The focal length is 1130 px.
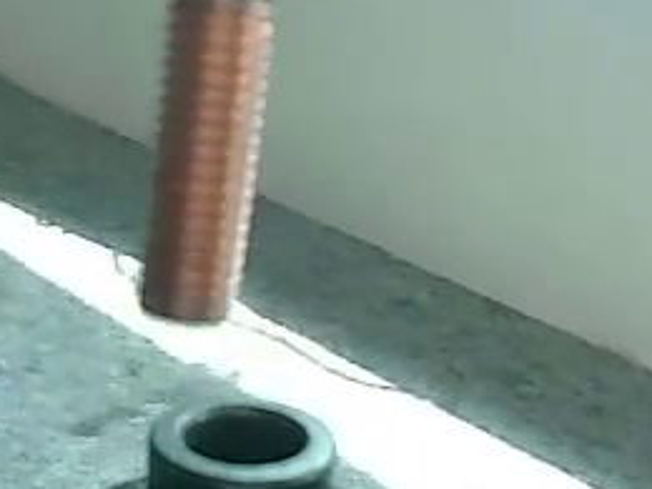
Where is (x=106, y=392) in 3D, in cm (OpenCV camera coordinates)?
(-8.1, 5.4, 41.2)

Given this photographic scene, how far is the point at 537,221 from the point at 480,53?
82 mm

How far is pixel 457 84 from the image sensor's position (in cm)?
53.8

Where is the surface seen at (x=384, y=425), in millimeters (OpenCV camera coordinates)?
(22, 68, 425)

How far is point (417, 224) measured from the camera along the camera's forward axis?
1.860 feet

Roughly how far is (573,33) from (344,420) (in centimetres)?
20.1

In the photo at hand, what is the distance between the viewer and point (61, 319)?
1.497 feet

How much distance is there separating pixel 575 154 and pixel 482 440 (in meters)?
0.150

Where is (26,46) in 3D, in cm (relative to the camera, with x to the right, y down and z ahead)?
(-18.8, -12.4, 71.0)

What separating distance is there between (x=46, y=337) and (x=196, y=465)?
1.131 feet

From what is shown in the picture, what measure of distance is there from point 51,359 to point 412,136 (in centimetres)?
22.0

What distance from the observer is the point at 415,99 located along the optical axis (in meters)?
0.553

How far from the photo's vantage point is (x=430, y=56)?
0.543 meters

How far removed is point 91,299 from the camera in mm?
477

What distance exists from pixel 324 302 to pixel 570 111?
13.8 cm

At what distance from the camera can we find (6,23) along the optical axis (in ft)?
2.353

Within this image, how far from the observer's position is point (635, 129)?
492 mm

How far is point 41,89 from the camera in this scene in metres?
0.711
